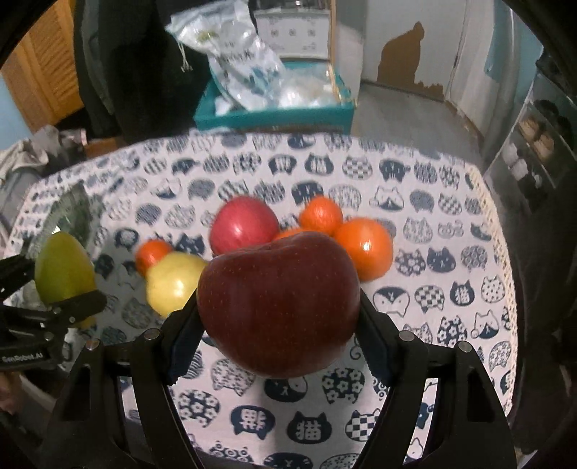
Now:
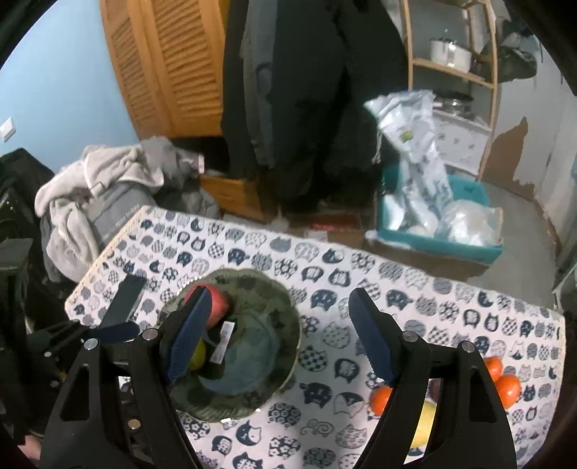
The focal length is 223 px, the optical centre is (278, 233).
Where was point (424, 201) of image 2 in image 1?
[247, 88]
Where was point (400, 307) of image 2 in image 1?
[185, 172]
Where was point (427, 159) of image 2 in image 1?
[250, 53]
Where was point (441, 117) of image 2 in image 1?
[269, 15]
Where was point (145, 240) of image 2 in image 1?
[34, 208]
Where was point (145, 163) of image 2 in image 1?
[32, 150]
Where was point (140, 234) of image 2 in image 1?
[31, 206]
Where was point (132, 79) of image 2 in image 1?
[20, 87]
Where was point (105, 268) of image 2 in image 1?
[13, 245]
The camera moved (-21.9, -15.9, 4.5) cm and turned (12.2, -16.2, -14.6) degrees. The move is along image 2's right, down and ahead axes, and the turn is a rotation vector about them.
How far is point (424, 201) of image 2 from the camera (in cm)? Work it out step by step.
Match in image 1: (247, 88)
Lens distortion: too large to triangulate
Depth ~ 45.3 cm
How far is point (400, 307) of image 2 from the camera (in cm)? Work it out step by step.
Match in image 1: (185, 172)
Lens distortion: too large to triangulate
Depth ~ 29.7 cm
